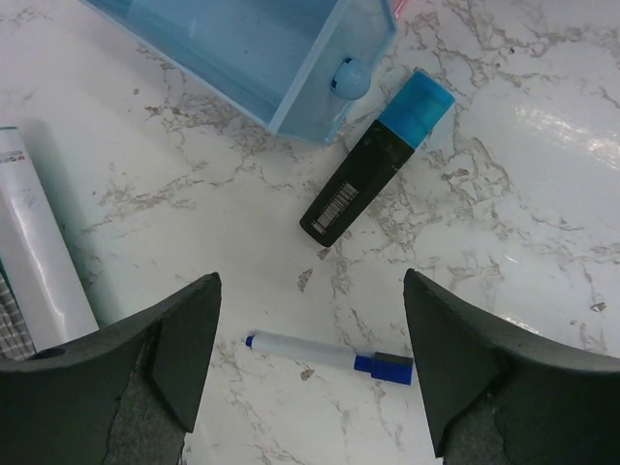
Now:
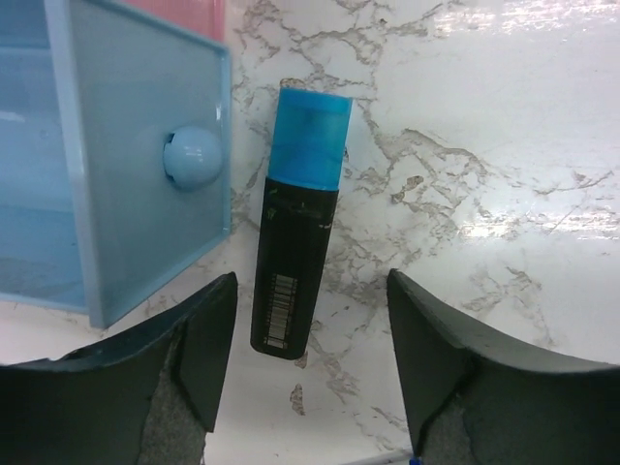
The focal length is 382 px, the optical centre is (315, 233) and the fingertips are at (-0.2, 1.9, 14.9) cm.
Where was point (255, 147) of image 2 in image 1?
[376, 99]
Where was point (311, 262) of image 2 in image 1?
[371, 187]
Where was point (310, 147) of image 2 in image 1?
[414, 114]
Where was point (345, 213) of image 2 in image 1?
[408, 170]
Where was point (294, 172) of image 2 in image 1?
[395, 124]
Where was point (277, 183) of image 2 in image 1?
[382, 125]
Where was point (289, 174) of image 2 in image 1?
[392, 124]
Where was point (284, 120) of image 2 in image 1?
[408, 90]
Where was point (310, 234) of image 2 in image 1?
[383, 168]
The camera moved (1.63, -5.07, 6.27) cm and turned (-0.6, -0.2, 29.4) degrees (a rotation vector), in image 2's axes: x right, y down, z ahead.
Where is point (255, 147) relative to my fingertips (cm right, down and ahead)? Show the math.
Same point in image 1: (376, 99)
Lens distortion: small
Corrected for the turn = (376, 99) rotated by (0.6, 0.2, -29.4) degrees = (303, 82)
Disparity in y = 82 - 147 = -65 px
Pixels from centre = 82 - 233 = -151 px
Depth = (focal length * move down - pixels from centre * move ahead) / disparity = (382 * (-5.07) - (-151) * 6.27) / (-65) = (-1936.74 - (-946.77)) / (-65) = -989.97 / (-65) = 15.2 cm
Right of the camera = (x - centre x) * depth / focal length = (255 - 315) * 15.2 / 382 = -2.4 cm
Down from the camera = (y - centre y) * depth / focal length = (147 - 233) * 15.2 / 382 = -3.4 cm
Offset = (right, down, depth) - fingertips = (-2.4, -3.4, 15.2) - (-0.2, 1.9, 14.9) = (-2.2, -5.3, 0.3) cm
Between the fingers? no
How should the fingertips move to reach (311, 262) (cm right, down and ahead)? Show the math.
Same point in image 1: (371, 187)
Lens distortion: small
Corrected for the turn = (371, 187) rotated by (0.6, 0.2, -29.4) degrees = (342, 161)
Disparity in y = 161 - 262 = -101 px
Pixels from centre = 161 - 233 = -72 px
Depth = (focal length * move down - pixels from centre * move ahead) / disparity = (382 * (-5.07) - (-72) * 6.27) / (-101) = (-1936.74 - (-451.44)) / (-101) = -1485.3 / (-101) = 14.7 cm
Right of the camera = (x - centre x) * depth / focal length = (311 - 315) * 14.7 / 382 = -0.2 cm
Down from the camera = (y - centre y) * depth / focal length = (262 - 233) * 14.7 / 382 = 1.1 cm
Offset = (right, down, depth) - fingertips = (-0.2, 1.1, 14.7) - (-0.2, 1.9, 14.9) = (0.0, -0.8, -0.2) cm
Between the fingers? yes
